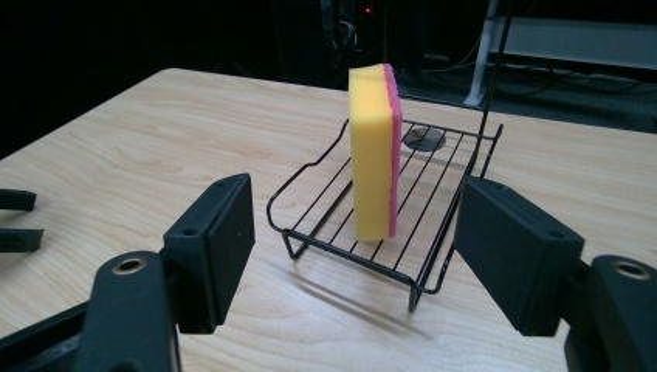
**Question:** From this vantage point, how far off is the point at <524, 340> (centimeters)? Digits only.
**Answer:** 23

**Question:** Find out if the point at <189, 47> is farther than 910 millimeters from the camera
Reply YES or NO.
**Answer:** YES

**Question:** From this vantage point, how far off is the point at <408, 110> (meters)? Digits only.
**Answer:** 0.46

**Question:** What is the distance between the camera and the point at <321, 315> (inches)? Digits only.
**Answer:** 10

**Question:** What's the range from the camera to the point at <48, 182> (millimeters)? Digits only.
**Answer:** 440

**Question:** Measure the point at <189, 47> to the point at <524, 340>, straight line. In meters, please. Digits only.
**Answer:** 1.69

